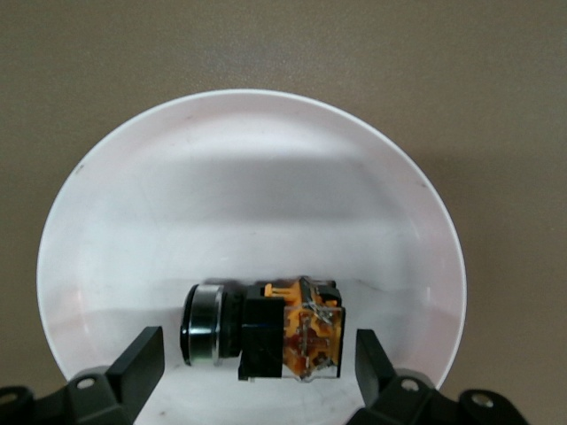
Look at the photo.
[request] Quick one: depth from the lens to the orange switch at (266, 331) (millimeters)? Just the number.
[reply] 140
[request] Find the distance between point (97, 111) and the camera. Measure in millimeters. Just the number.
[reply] 150
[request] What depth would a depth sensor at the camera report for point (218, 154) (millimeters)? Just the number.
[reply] 150
